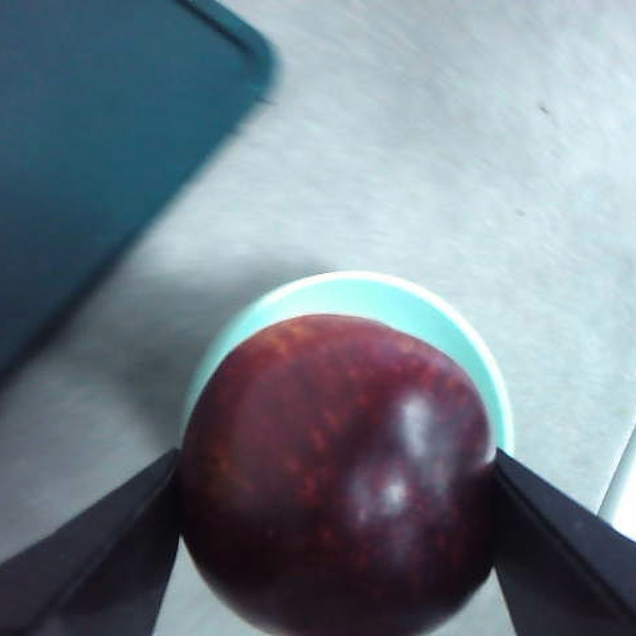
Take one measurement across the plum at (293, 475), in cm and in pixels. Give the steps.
Actual size ~ 5.4 cm
Edge pixels: (179, 475), (490, 475)
Apparent size = 490 - 179 = 311 px
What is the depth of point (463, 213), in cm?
32.7
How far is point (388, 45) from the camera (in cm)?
35.0
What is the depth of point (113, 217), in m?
0.279
